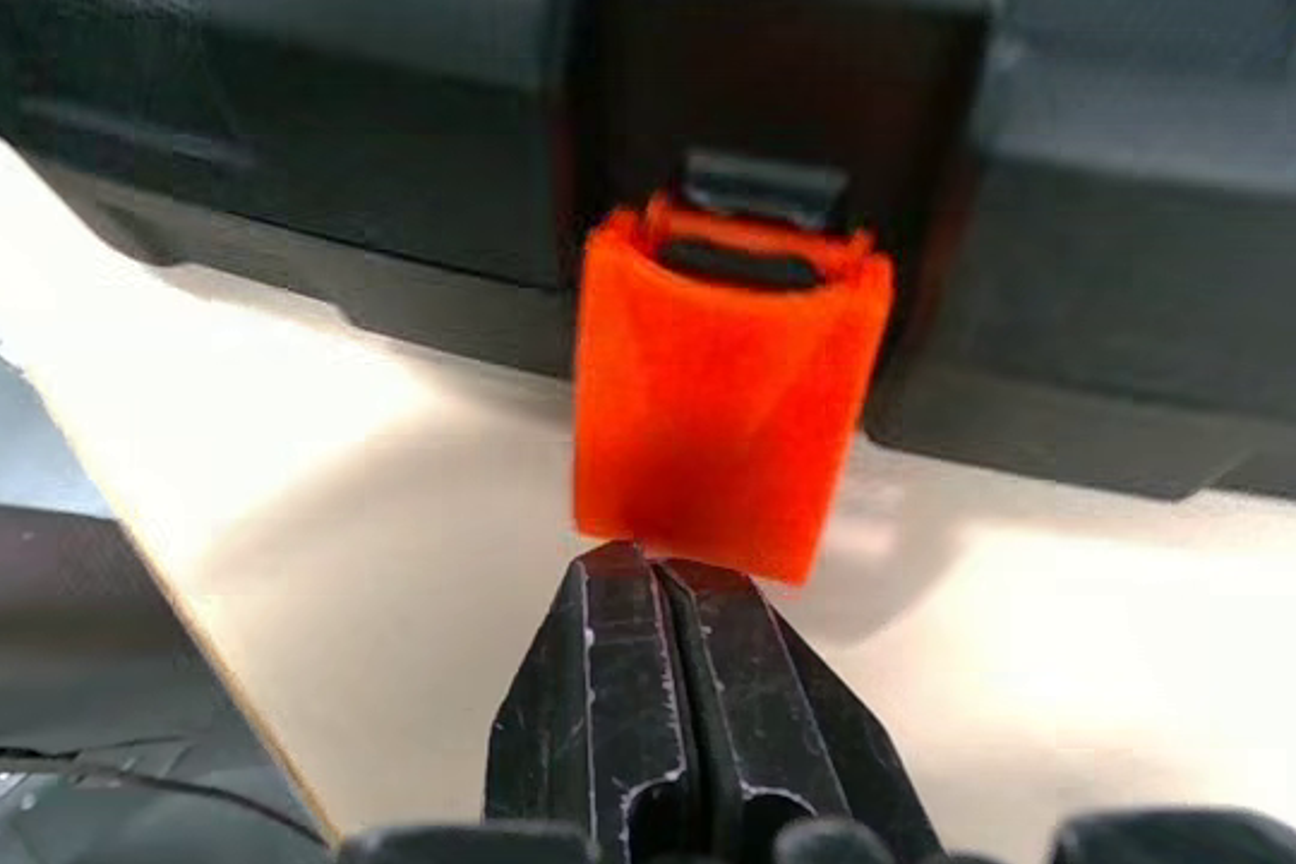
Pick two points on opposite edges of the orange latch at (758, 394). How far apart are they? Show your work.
True size ≈ 2.8 cm
Opposite edges: (577, 362), (858, 413)
Size in the image = sqrt((858 - 577)^2 + (413 - 362)^2) = 286 px
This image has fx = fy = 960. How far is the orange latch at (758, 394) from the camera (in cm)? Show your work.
Depth = focal length * true size / size in the image = 960 * 2.8 / 286 = 9.4 cm
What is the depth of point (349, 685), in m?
0.124
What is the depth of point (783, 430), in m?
0.093
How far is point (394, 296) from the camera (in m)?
0.124
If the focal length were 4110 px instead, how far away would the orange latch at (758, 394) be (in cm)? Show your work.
Depth = focal length * true size / size in the image = 4110 * 2.8 / 286 = 40.2 cm
